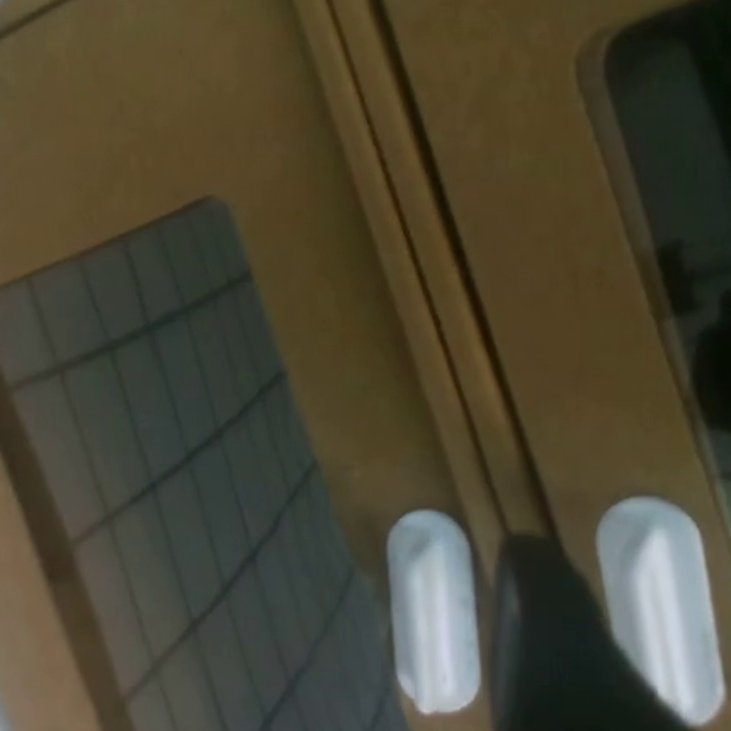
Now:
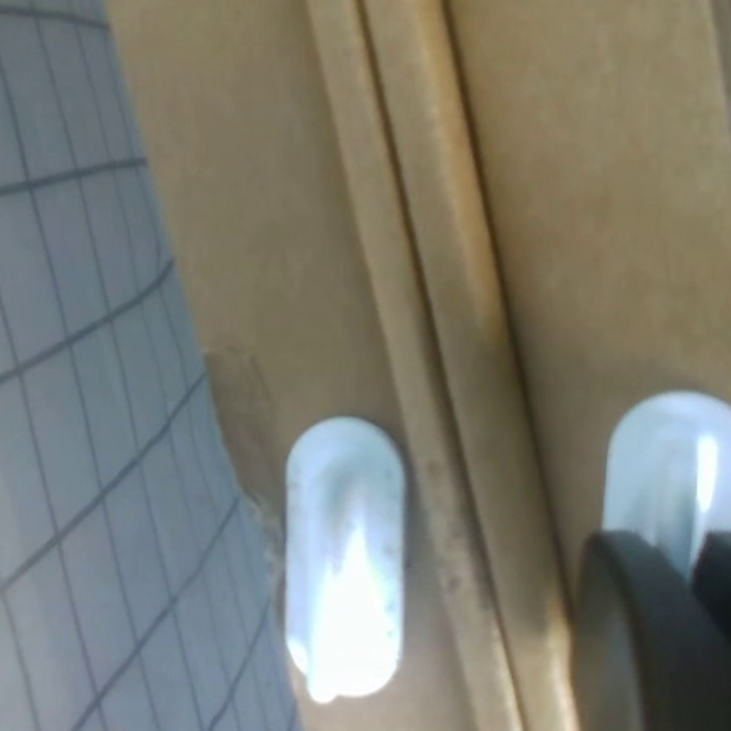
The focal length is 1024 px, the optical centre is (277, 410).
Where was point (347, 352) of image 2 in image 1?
[424, 469]
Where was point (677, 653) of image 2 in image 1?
on the gripper
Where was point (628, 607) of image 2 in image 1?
on the gripper
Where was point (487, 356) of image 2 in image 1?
[520, 466]
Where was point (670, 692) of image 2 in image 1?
on the gripper
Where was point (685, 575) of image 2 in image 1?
on the gripper
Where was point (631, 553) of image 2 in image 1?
on the gripper
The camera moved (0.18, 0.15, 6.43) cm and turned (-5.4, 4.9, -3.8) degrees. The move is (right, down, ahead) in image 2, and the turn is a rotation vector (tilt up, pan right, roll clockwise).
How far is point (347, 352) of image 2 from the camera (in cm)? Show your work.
In image 1: (424, 469)
Lens distortion: small
Without the rotation = (424, 469) rotated by (5.4, -4.9, 3.8) degrees = (334, 379)
Disparity in y = 379 - 352 = 27 px
Pixels from centre = 379 - 410 = -31 px
Depth = (focal length * move down - pixels from centre * move ahead) / disparity = (1024 * 0.15 - (-31) * 6.43) / 27 = (153.6 - (-199.33)) / 27 = 352.93 / 27 = 13.1 cm
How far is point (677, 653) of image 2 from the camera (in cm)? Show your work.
In image 1: it moves with the camera, so can't triangulate
Depth by eye ≈ 8.2 cm
